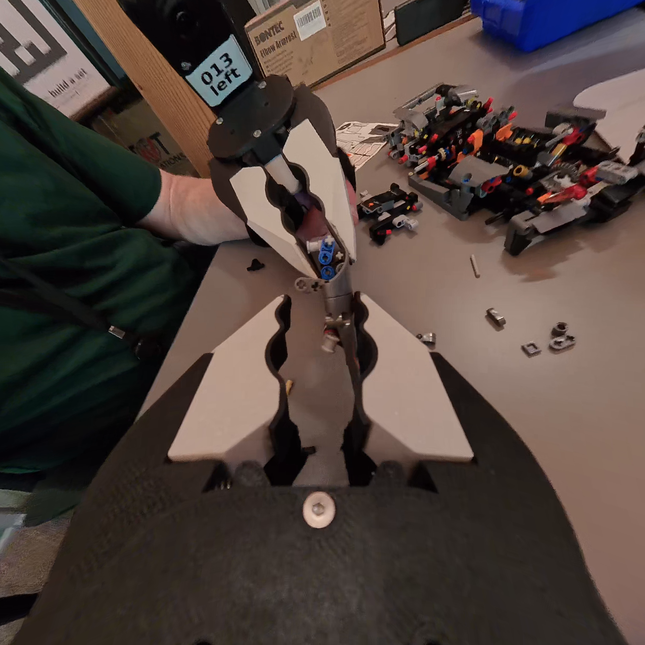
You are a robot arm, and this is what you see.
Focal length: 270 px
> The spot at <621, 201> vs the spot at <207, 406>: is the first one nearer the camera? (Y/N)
N
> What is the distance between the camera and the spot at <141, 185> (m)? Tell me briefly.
The depth is 0.369 m.
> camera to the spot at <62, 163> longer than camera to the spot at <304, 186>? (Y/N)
Y
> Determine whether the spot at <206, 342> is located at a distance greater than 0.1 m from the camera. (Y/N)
Y
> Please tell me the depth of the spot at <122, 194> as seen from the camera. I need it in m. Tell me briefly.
Depth: 0.359 m.
